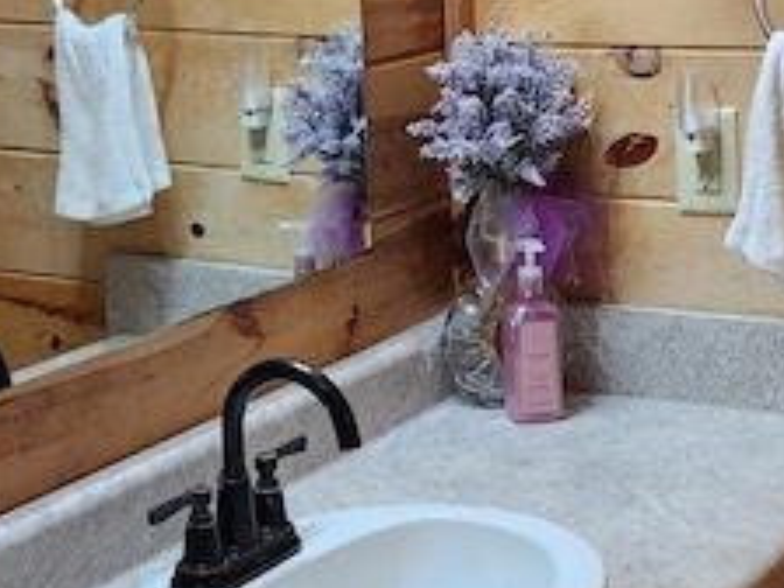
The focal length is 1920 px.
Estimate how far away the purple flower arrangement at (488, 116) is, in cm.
200.8
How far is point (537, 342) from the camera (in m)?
2.031
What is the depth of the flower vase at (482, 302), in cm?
207.4
